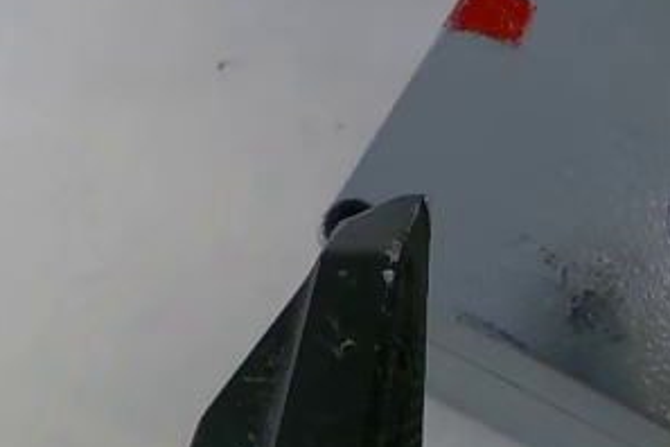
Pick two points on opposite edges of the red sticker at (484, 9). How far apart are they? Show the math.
Actual size ≈ 1.1 cm
Edges: (459, 1), (529, 25)
Size in pixels = √((529 − 459)² + (25 − 1)²) = 74 px
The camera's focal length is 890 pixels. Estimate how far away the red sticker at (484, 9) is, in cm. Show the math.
Depth = focal length × actual size / size in pixels = 890 × 1.1 / 74 = 13.2 cm
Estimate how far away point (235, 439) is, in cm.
6.3
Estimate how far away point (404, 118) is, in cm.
12.5
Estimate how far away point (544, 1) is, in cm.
13.5
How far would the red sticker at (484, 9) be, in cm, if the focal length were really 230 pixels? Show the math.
Depth = focal length × actual size / size in pixels = 230 × 1.1 / 74 = 3.4 cm
